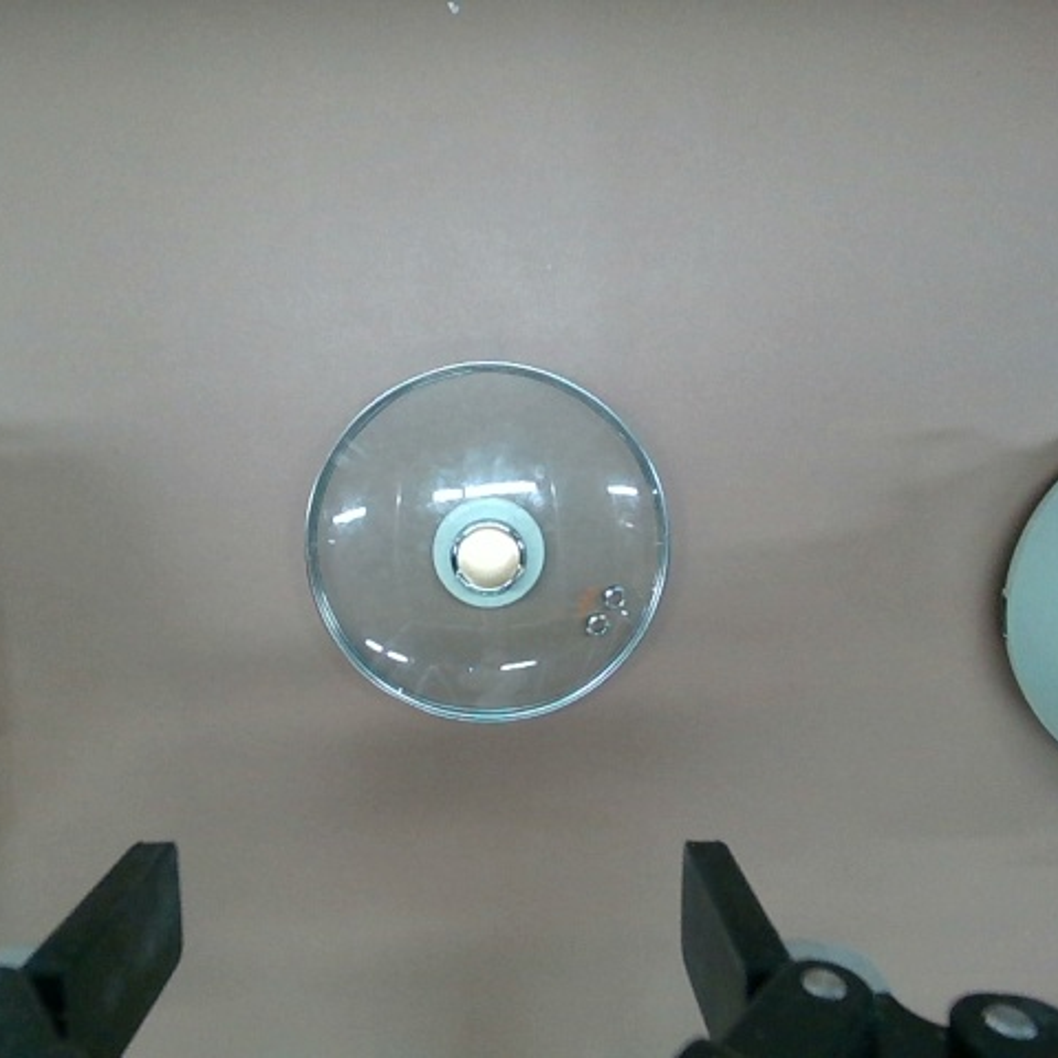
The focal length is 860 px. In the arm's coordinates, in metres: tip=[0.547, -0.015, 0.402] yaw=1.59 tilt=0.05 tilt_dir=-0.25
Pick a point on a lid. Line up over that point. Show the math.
Lid: at (488, 556)
Spot straight below the gripper: (478, 562)
Error right in the picture ≈ 0.006 m
Error up in the picture ≈ 0.004 m
Picture right, in the arm's axes = (cos(yaw), sin(yaw)) = (cos(1.59), sin(1.59)) = (-0.019, 1.000)
Picture up, in the arm's axes = (-sin(yaw), cos(yaw)) = (-1.000, -0.019)
Move = error right × picture right + error up × picture up = 0.006 × (-0.019, 1.000) + 0.004 × (-1.000, -0.019) = (-0.004, 0.006) m
Goal = tip + move = (0.547, -0.015) + (-0.004, 0.006) = (0.543, -0.009) m
Length of the move = √((-0.004)² + 0.006²) = 0.007 m
Lined up to begin with (within 0.02 m)? 0.007 < 0.02, so yes
